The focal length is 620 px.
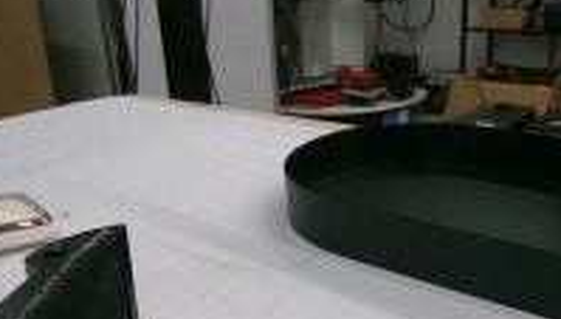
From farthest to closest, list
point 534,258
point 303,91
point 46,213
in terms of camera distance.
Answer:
1. point 303,91
2. point 46,213
3. point 534,258

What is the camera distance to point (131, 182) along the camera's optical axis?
43.4 cm

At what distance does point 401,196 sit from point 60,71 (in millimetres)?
2314

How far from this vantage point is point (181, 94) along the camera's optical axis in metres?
1.57

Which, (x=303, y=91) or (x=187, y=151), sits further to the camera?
(x=303, y=91)

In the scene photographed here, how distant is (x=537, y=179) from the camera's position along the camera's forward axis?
36.8 centimetres

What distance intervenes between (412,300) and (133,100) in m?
0.54

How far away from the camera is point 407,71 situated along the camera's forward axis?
3.34 meters

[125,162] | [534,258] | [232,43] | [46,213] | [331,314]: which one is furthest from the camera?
[232,43]

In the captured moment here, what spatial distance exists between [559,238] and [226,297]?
0.17m

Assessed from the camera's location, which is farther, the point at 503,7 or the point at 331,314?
the point at 503,7

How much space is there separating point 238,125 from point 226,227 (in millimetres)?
244

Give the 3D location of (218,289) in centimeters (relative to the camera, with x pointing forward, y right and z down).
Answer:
(27.6, -2.7, 5.8)

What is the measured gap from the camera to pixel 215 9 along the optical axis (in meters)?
2.59

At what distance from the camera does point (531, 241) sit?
0.30 m

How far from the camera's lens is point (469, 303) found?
24.5 cm

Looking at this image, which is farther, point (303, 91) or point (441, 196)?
point (303, 91)

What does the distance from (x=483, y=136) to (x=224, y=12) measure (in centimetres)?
233.1

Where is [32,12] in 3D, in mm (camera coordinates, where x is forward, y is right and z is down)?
(2125, -785, -462)

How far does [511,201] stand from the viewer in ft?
1.14

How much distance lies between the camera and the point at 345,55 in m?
3.27

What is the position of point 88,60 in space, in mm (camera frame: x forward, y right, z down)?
(2369, -686, -351)

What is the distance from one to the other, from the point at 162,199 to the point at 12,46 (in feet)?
6.18
